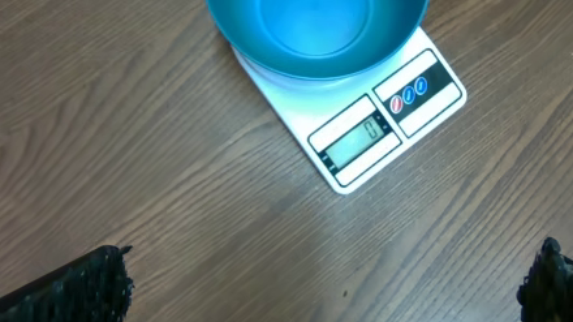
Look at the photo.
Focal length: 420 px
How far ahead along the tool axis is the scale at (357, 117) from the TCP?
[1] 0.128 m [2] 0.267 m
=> 2
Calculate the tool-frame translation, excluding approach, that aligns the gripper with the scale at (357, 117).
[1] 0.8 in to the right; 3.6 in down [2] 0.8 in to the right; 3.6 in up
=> 1
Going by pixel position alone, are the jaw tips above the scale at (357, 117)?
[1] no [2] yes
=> 1
